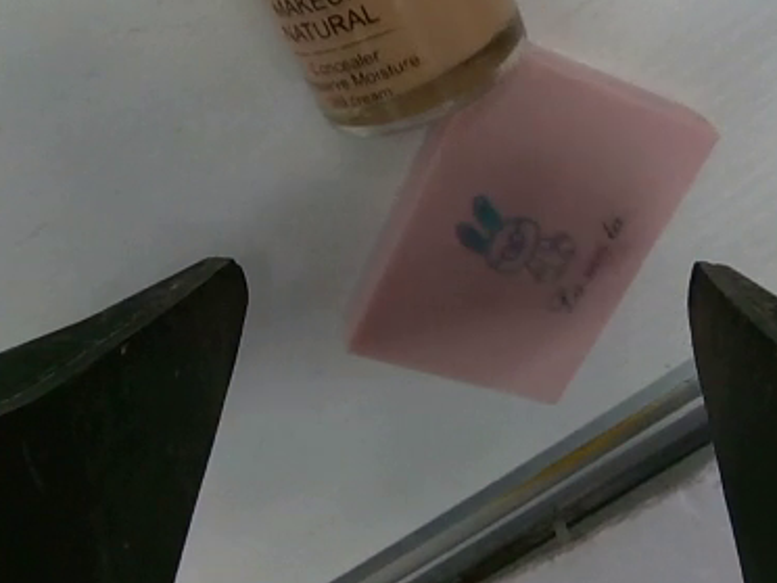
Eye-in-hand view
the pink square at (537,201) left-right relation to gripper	right
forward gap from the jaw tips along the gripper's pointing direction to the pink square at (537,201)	2 cm
